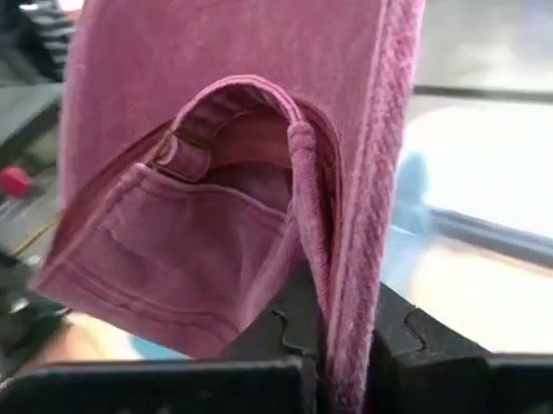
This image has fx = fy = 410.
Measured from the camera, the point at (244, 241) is 15 centimeters away.
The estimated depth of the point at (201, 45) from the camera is 16 centimeters.
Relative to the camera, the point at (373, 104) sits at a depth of 7 centimeters.
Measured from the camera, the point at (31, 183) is 297 centimeters away.
